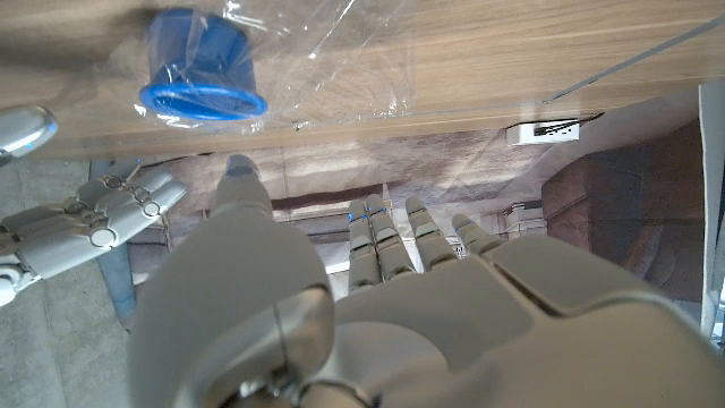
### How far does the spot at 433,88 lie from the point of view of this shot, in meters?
0.337

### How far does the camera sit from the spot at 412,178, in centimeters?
72.8

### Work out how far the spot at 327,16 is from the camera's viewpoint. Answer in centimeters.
17.3

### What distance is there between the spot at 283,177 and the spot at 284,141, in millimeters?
138

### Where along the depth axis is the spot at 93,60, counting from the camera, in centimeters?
21.0

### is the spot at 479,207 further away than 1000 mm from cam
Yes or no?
No.

